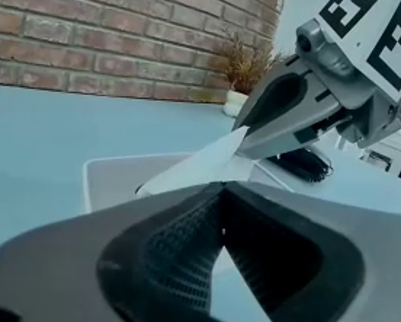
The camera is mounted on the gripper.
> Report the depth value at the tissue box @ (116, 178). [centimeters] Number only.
21.3
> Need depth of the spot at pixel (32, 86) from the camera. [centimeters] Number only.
45.3
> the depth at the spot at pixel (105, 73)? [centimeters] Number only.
52.9
